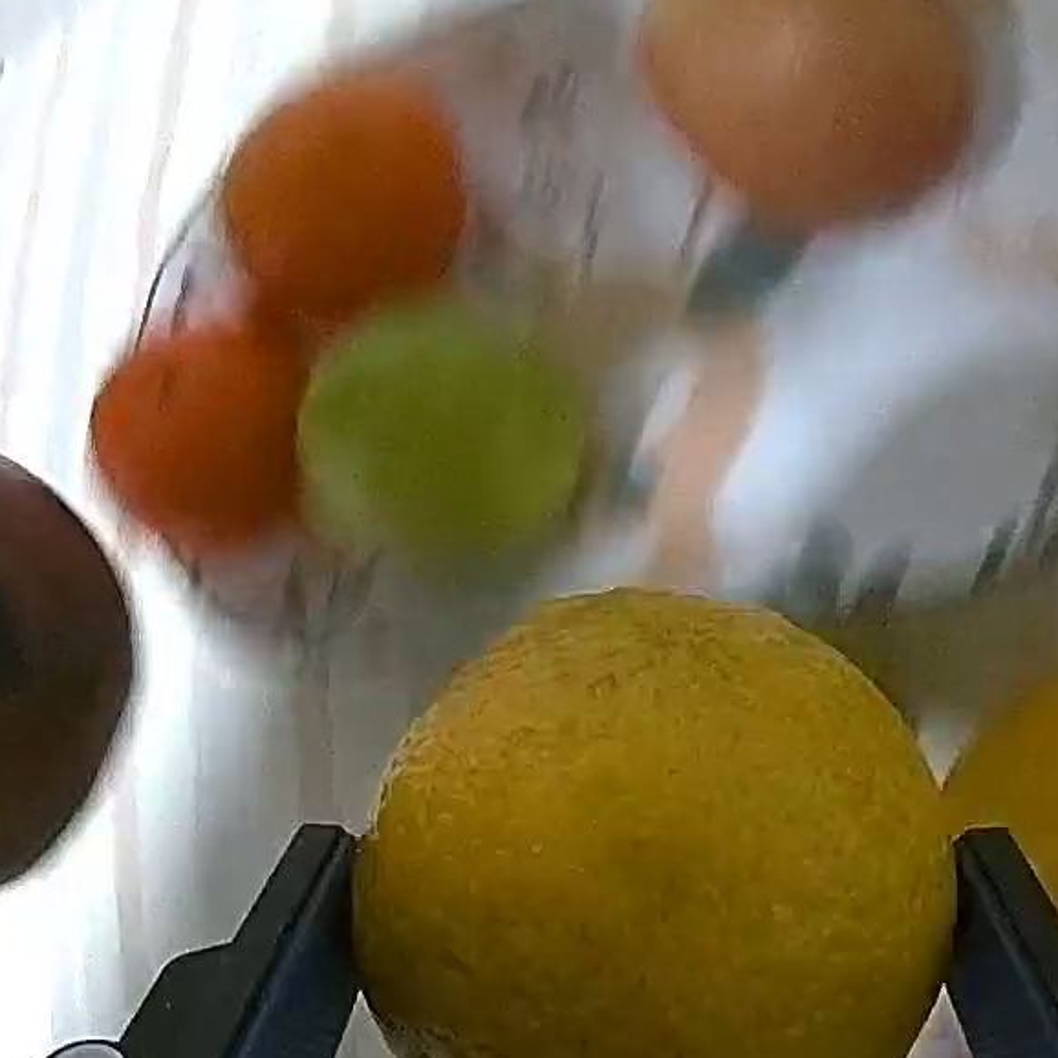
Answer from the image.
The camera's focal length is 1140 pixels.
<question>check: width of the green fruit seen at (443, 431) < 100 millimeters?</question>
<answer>Yes.</answer>
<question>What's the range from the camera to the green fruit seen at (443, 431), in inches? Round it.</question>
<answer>8</answer>
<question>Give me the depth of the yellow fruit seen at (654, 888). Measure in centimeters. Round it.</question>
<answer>9</answer>
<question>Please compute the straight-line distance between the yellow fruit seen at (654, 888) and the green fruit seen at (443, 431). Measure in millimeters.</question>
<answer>132</answer>
